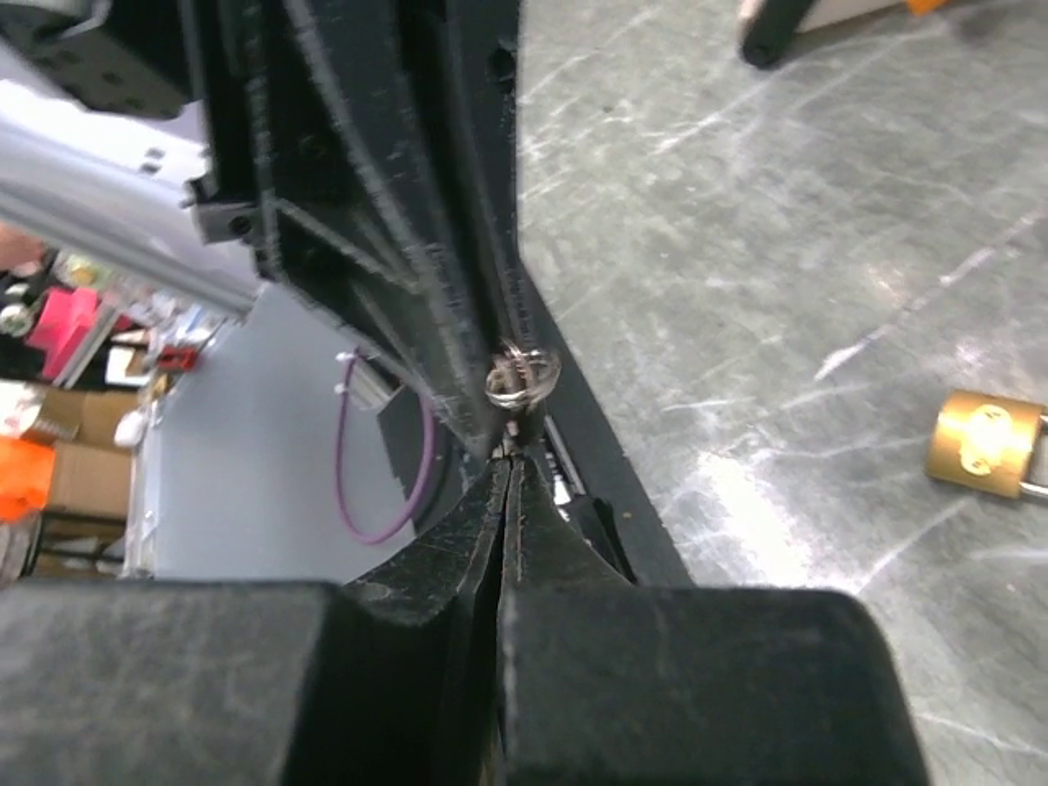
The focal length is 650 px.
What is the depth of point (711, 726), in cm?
3.0
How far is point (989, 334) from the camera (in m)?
0.26
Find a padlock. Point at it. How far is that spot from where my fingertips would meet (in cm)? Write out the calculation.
Where the fingertips would meet: pixel (512, 469), depth ≈ 14.9 cm
Padlock: pixel (984, 441), depth ≈ 23.9 cm
Forward = object depth − fingertip depth = 23.9 − 14.9 = 9.0 cm
Right of the fingertips ≈ 17.4 cm
Down from the fingertips ≈ 0.1 cm
Total distance = √(forward² + right² + down²) = √(9.0² + 17.4² + 0.1²) = 19.6 cm
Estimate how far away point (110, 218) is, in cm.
66.0
